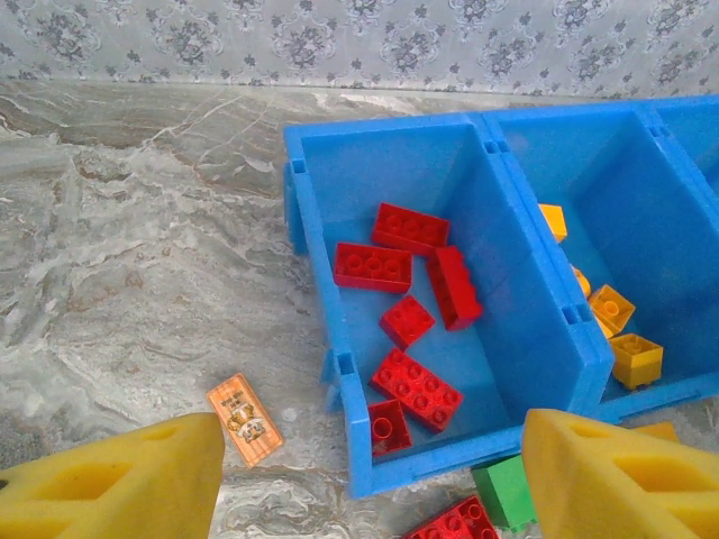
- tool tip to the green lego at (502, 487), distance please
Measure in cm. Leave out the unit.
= 24.7
